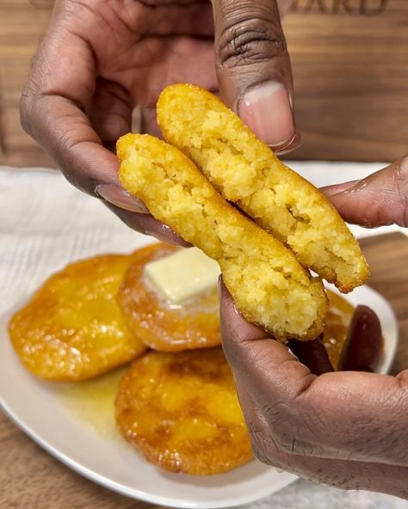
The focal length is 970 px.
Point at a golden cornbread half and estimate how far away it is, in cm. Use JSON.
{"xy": [261, 184], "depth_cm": 29.4}
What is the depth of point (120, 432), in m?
0.388
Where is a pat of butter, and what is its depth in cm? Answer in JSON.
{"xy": [183, 274], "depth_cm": 41.3}
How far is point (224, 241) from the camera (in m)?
0.291
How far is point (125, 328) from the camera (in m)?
0.414
